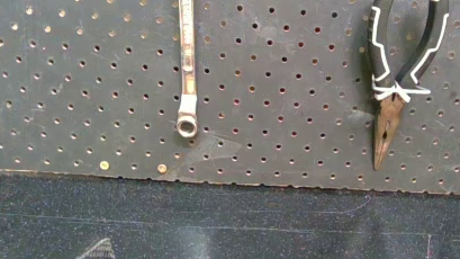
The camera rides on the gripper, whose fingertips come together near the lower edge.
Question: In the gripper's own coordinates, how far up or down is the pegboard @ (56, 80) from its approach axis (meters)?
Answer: Shift 0.030 m down.

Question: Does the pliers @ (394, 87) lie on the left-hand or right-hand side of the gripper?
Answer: I'd say right.

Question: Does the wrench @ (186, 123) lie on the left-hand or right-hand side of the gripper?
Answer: I'd say left.

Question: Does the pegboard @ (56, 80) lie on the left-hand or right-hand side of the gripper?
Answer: I'd say left.

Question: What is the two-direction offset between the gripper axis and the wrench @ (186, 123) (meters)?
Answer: Move 0.098 m left and 0.068 m down.

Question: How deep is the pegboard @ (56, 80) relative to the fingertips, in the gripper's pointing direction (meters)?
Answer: About 0.205 m.

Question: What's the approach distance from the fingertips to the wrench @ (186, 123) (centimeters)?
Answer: 20.8 cm from the fingertips.

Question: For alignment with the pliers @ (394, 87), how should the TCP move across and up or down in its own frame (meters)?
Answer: Shift 0.074 m right and 0.029 m down.

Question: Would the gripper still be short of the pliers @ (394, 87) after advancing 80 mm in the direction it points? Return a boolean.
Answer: True

